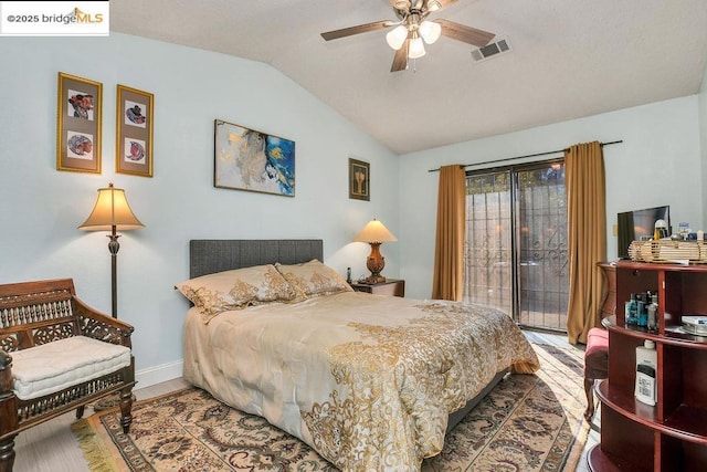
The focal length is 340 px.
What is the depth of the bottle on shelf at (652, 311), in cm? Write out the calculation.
Edge pixels: (653, 292), (652, 330)
True span ≈ 17.2 cm
Span in pixels = √((653 − 652)² + (330 − 292)²) = 38 px
Distance = focal length × true span ÷ span in pixels = 340 × 17.2 ÷ 38 = 153.9 cm
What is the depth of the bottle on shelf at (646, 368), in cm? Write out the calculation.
Edge pixels: (645, 339), (645, 405)
True span ≈ 30.2 cm
Span in pixels = 405 − 339 = 66 px
Distance = focal length × true span ÷ span in pixels = 340 × 30.2 ÷ 66 = 155.6 cm
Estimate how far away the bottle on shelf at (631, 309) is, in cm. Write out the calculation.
Edge pixels: (631, 293), (630, 324)
True span ≈ 15.3 cm
Span in pixels = √((631 − 630)² + (324 − 293)²) = 31 px
Distance = focal length × true span ÷ span in pixels = 340 × 15.3 ÷ 31 = 167.8 cm
